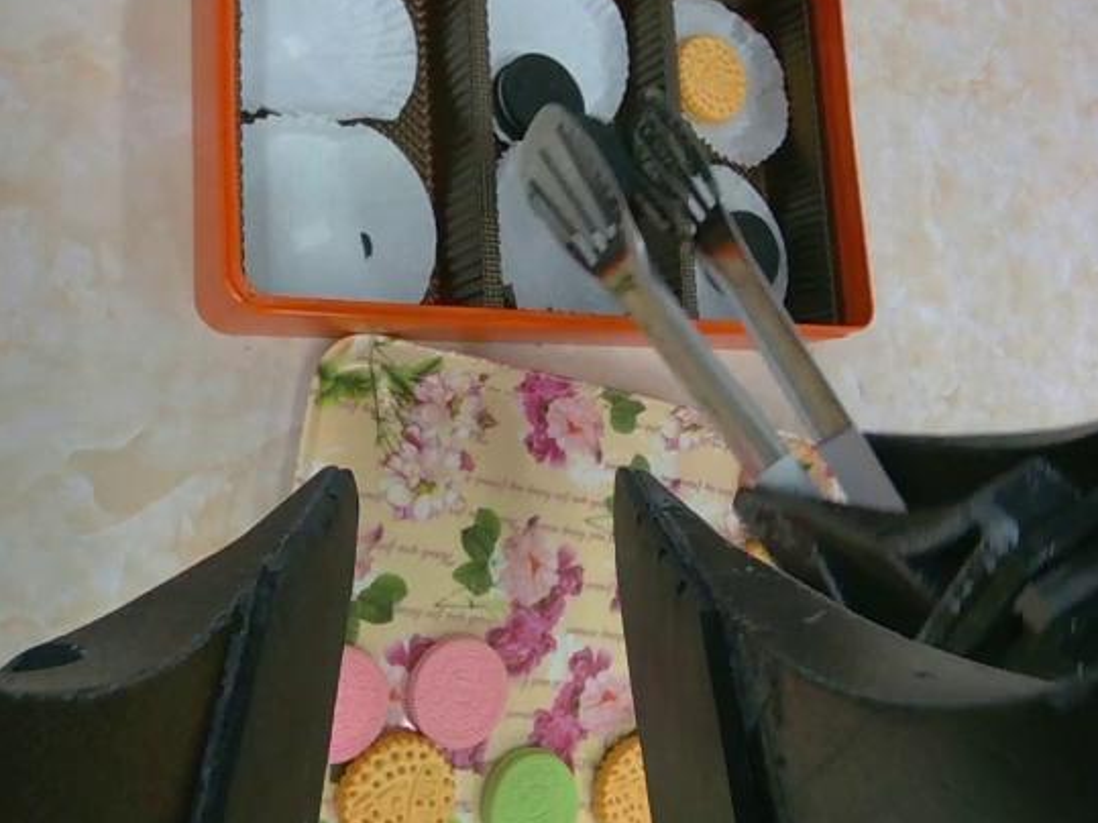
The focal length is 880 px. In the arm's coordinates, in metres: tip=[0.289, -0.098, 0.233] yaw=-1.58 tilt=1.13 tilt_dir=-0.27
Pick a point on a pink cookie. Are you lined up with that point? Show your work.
Pink cookie: at (459, 679)
Where the gripper would land if lowered straight down: (214, 518)
Offset right in the image ≈ 0.102 m
Offset up in the image ≈ -0.063 m
Image right, in the arm's axes = (cos(yaw), sin(yaw)) = (cos(-1.58), sin(-1.58)) = (-0.009, -1.000)
Image up, in the arm's axes = (-sin(yaw), cos(yaw)) = (1.000, -0.009)
Move = offset right × image right + offset up × image up = 0.102 × (-0.009, -1.000) + (-0.063) × (1.000, -0.009) = (-0.064, -0.101) m
Target = tip + move = (0.289, -0.098) + (-0.064, -0.101) = (0.225, -0.199) m
Length of the move = √((-0.064)² + (-0.101)²) = 0.120 m
Lined up (within 0.02 m)? 0.120 ≥ 0.02, so no
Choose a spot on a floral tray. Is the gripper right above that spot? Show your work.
Floral tray: at (483, 445)
Where the gripper would land if lowered straight down: (214, 518)
Offset right in the image ≈ 0.115 m
Offset up in the image ≈ 0.035 m
Image right, in the arm's axes = (cos(yaw), sin(yaw)) = (cos(-1.58), sin(-1.58)) = (-0.009, -1.000)
Image up, in the arm's axes = (-sin(yaw), cos(yaw)) = (1.000, -0.009)
Move = offset right × image right + offset up × image up = 0.115 × (-0.009, -1.000) + 0.035 × (1.000, -0.009) = (0.034, -0.115) m
Target = tip + move = (0.289, -0.098) + (0.034, -0.115) = (0.323, -0.213) m
Length of the move = √(0.034² + (-0.115)²) = 0.120 m
Lined up (within 0.02 m)? 0.120 ≥ 0.02, so no
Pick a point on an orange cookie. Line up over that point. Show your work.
Orange cookie: at (400, 781)
Where the gripper would land if lowered straight down: (214, 518)
Offset right in the image ≈ 0.076 m
Offset up in the image ≈ -0.100 m
Image right, in the arm's axes = (cos(yaw), sin(yaw)) = (cos(-1.58), sin(-1.58)) = (-0.009, -1.000)
Image up, in the arm's axes = (-sin(yaw), cos(yaw)) = (1.000, -0.009)
Move = offset right × image right + offset up × image up = 0.076 × (-0.009, -1.000) + (-0.100) × (1.000, -0.009) = (-0.101, -0.075) m
Target = tip + move = (0.289, -0.098) + (-0.101, -0.075) = (0.188, -0.173) m
Length of the move = √((-0.101)² + (-0.075)²) = 0.126 m
Lined up before the move (within 0.02 m)? 0.126 ≥ 0.02, so no
